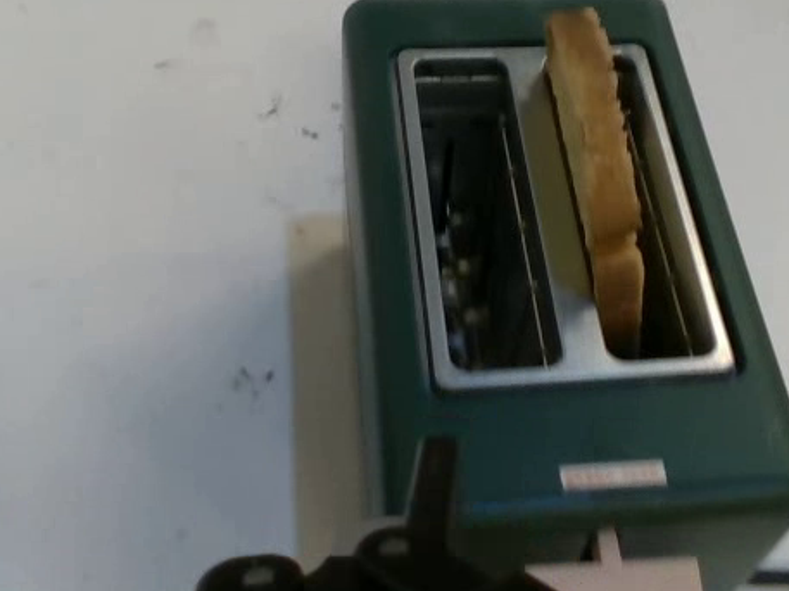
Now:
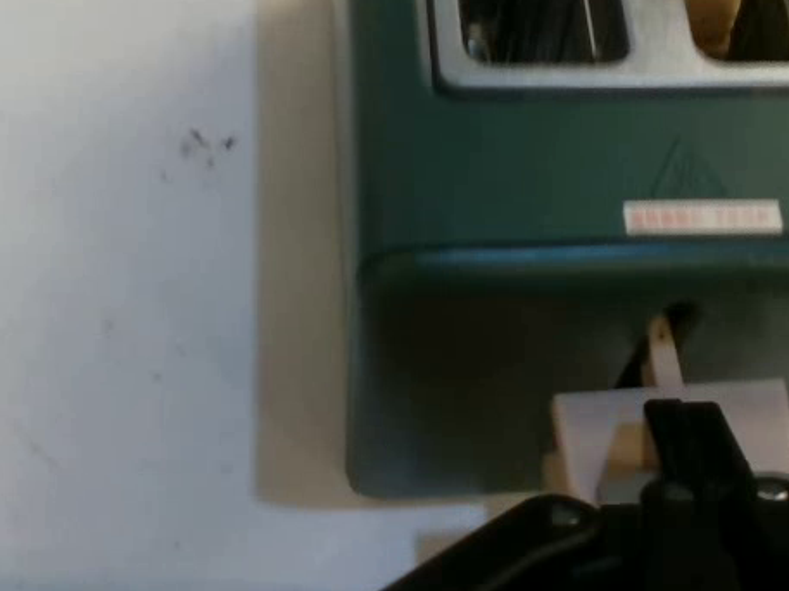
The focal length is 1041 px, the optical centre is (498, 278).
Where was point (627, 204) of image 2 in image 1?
[562, 468]
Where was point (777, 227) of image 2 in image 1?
[663, 479]
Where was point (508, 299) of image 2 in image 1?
[486, 536]
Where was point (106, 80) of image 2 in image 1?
[172, 330]
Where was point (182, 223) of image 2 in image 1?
[234, 445]
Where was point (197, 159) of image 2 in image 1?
[245, 392]
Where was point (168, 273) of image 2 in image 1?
[225, 488]
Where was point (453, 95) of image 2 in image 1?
[444, 394]
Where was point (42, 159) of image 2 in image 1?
[124, 399]
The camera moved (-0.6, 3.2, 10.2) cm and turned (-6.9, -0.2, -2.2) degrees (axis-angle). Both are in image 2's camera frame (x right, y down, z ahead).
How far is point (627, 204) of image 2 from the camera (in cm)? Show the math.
Same point in image 1: (562, 468)
Lens distortion: small
Corrected for the turn = (562, 468) rotated by (6.9, 0.2, 2.2) degrees = (560, 343)
Shift in y = 343 - 204 = 139 px
Pixels from centre = 343 - 278 = 65 px
Depth = (focal length × move down - pixels from centre × move ahead) / shift = (1041 × 3.2 - 65 × 10.2) / 139 = (3331.2 - 663) / 139 = 2668.2 / 139 = 19.2 cm
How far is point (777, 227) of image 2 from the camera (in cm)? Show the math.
Same point in image 1: (663, 479)
Lens distortion: small
Corrected for the turn = (663, 479) rotated by (6.9, 0.2, 2.2) degrees = (659, 358)
Shift in y = 358 - 227 = 131 px
Pixels from centre = 358 - 278 = 80 px
Depth = (focal length × move down - pixels from centre × move ahead) / shift = (1041 × 3.2 - 80 × 10.2) / 131 = (3331.2 - 816) / 131 = 2515.2 / 131 = 19.2 cm
